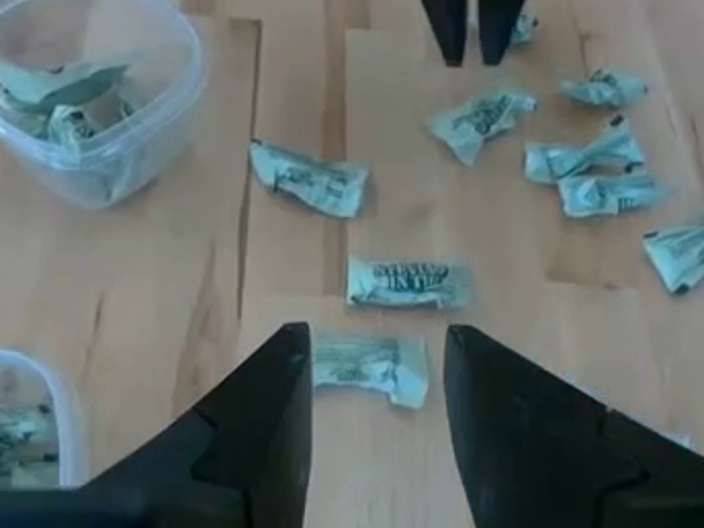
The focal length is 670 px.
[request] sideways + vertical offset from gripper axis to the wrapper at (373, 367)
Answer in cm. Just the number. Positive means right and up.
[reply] 1.0, -7.8
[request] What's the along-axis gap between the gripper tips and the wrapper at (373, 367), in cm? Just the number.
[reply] 12.6
